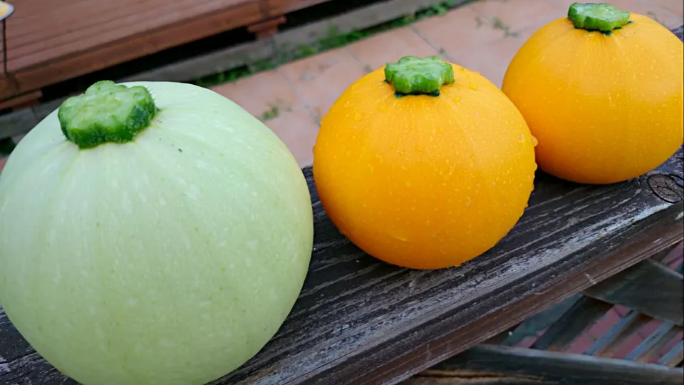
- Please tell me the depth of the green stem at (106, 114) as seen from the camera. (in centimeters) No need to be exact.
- Approx. 33 cm.
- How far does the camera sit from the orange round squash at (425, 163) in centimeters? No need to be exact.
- Approx. 36 cm.
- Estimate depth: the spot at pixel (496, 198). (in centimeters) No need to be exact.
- Approx. 36 cm.
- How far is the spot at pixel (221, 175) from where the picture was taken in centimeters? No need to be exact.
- Approx. 34 cm.
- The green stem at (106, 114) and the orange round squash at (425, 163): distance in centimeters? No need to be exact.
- Approx. 15 cm.
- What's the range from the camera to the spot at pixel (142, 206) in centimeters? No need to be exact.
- Approx. 33 cm.
